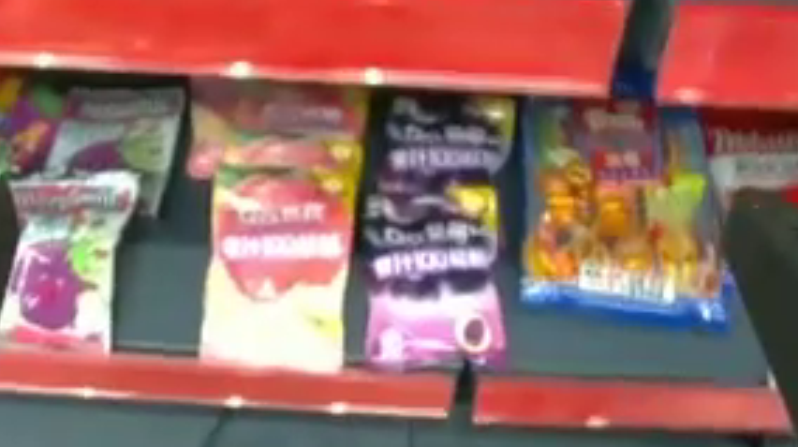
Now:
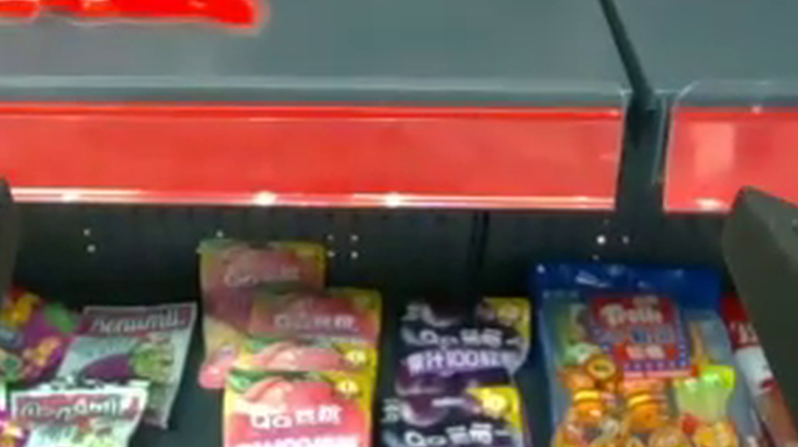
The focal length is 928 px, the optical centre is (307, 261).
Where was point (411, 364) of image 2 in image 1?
[395, 160]
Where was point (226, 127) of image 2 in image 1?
[225, 1]
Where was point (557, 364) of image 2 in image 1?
[537, 166]
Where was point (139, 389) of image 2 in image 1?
[130, 181]
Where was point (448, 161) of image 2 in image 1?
[447, 43]
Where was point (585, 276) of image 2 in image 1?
hidden
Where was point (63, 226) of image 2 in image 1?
hidden
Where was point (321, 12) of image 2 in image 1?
out of view
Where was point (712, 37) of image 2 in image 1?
out of view
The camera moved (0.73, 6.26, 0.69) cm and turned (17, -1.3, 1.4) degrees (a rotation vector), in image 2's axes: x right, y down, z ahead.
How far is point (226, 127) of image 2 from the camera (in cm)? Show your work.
Same point in image 1: (225, 1)
Lens distortion: small
With the camera's turn undone = (225, 1) rotated by (-17, 1.3, -1.4) degrees = (246, 285)
Parallax in y = 285 - 127 = 158 px
Pixels from centre = 285 - 261 = 24 px
Depth = (focal length * move down - pixels from centre * move ahead) / parallax = (928 * 6.26 - 24 * 0.69) / 158 = (5809.28 - 16.56) / 158 = 5792.72 / 158 = 36.7 cm
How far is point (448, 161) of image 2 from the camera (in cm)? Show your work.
Same point in image 1: (447, 43)
Lens distortion: small
With the camera's turn undone = (447, 43) rotated by (-17, 1.3, -1.4) degrees = (463, 319)
Parallax in y = 319 - 161 = 158 px
Pixels from centre = 319 - 261 = 58 px
Depth = (focal length * move down - pixels from centre * move ahead) / parallax = (928 * 6.26 - 58 * 0.69) / 158 = (5809.28 - 40.02) / 158 = 5769.26 / 158 = 36.5 cm
